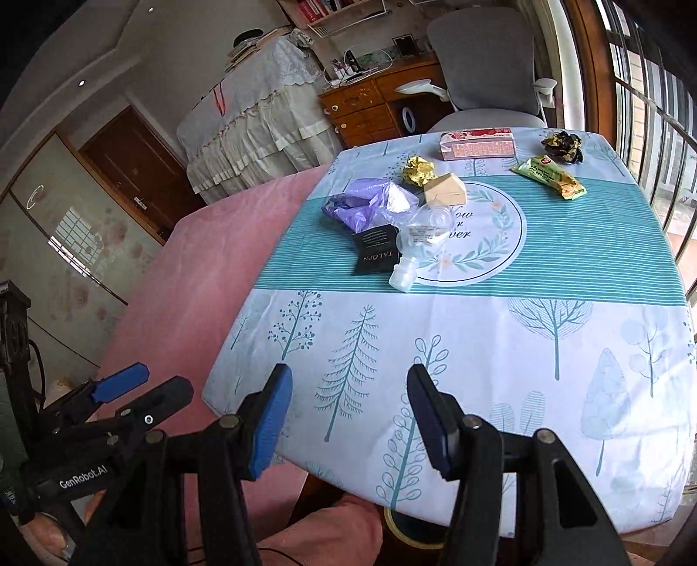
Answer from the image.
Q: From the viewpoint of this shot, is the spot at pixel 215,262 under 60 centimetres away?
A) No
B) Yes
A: A) No
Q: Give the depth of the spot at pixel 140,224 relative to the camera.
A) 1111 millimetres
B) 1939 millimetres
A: B) 1939 millimetres
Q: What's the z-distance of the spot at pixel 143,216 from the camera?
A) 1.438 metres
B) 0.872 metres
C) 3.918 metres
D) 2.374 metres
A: D) 2.374 metres
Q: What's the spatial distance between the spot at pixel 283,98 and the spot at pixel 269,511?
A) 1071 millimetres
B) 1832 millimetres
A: B) 1832 millimetres
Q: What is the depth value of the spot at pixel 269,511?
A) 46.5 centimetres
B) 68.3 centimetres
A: A) 46.5 centimetres
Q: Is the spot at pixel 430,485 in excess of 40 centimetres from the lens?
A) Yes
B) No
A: B) No
